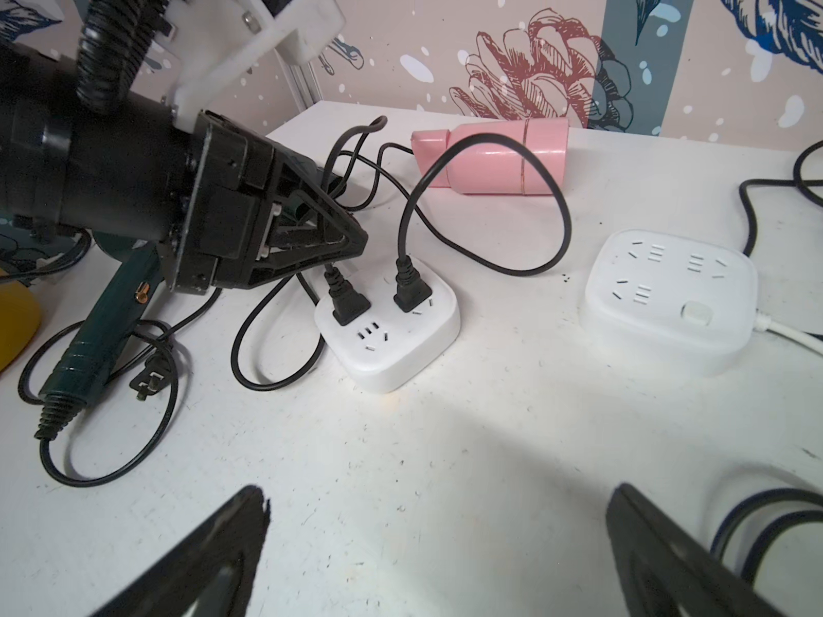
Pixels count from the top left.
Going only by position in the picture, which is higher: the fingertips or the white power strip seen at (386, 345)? the white power strip seen at (386, 345)
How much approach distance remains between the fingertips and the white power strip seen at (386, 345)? 5.7 in
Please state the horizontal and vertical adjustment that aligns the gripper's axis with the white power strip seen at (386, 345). 1.5 in to the left, 1.8 in down
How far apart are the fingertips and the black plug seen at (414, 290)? 6.8 in
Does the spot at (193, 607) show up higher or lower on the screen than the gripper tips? lower
